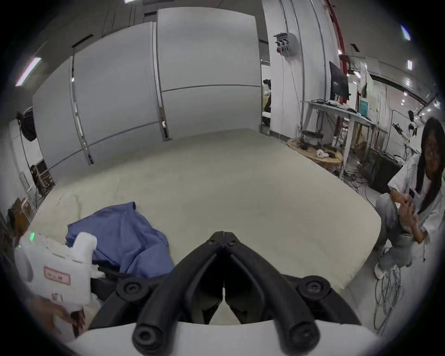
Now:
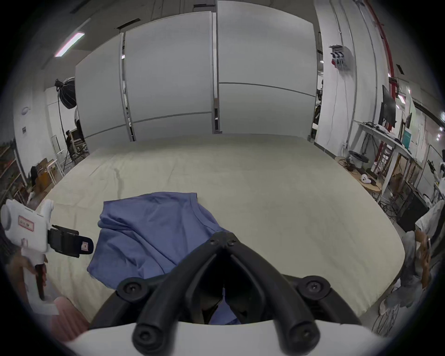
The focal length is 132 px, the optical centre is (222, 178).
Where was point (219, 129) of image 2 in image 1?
[168, 136]
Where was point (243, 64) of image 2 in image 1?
[183, 68]
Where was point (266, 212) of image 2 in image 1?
[194, 207]
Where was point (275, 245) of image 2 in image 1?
[200, 238]
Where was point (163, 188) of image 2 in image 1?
[110, 203]
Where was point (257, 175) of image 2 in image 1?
[190, 174]
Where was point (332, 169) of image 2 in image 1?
[275, 151]
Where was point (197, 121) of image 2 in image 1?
[146, 133]
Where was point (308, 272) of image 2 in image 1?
hidden
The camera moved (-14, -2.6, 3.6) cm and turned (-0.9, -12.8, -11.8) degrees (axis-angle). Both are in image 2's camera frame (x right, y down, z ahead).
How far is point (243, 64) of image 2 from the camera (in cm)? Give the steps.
Match in image 1: (183, 68)
Lens distortion: too large to triangulate
Estimated depth ≈ 96.7 cm
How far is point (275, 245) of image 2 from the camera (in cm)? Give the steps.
Match in image 1: (200, 238)
Lens distortion: too large to triangulate
Estimated depth ≈ 26.9 cm
